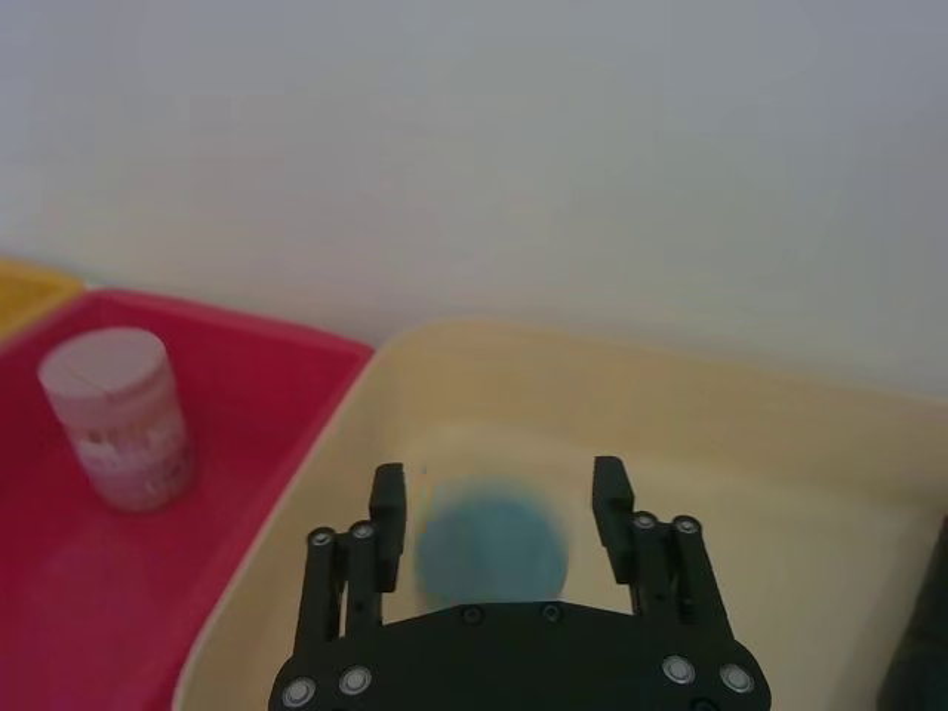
Tell me how long the pink jar @ [107, 381] is, end to end. Reply in plain English. Answer: The object referred to as the pink jar @ [107, 381] is roughly 9.0 centimetres long.
